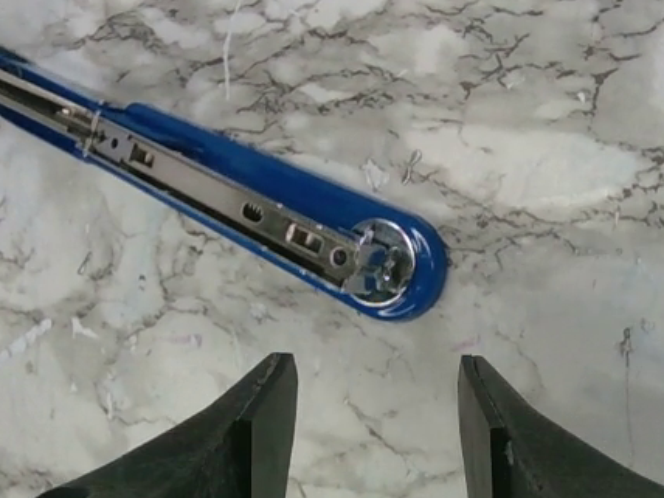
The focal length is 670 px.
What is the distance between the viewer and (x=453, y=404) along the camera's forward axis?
21.5cm

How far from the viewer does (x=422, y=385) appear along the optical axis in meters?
0.221

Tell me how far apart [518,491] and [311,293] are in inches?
6.83

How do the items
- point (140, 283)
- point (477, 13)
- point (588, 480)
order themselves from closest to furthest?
1. point (588, 480)
2. point (477, 13)
3. point (140, 283)

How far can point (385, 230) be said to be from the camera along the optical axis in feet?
0.721

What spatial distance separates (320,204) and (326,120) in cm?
3.2

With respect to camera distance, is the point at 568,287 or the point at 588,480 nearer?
the point at 588,480

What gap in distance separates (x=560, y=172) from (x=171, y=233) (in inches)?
6.22

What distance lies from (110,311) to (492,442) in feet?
0.775

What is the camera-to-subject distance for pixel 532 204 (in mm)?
203

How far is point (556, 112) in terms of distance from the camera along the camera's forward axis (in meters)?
0.200

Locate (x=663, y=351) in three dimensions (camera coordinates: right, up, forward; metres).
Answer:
(0.094, -0.029, 0.181)

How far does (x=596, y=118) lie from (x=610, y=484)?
0.477 feet

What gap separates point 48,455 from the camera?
0.319m

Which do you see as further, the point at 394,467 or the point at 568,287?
the point at 394,467

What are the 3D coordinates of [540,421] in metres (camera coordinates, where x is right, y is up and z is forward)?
(0.032, -0.026, 0.099)

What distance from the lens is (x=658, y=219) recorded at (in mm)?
184

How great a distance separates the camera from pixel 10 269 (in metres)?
0.337

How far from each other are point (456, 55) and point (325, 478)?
15.3cm

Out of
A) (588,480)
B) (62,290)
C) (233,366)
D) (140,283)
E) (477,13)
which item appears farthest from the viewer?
(62,290)

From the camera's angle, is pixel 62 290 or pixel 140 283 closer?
pixel 140 283

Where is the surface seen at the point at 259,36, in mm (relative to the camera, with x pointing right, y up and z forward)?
(-26, 80, 261)

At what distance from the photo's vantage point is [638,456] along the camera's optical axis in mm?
183
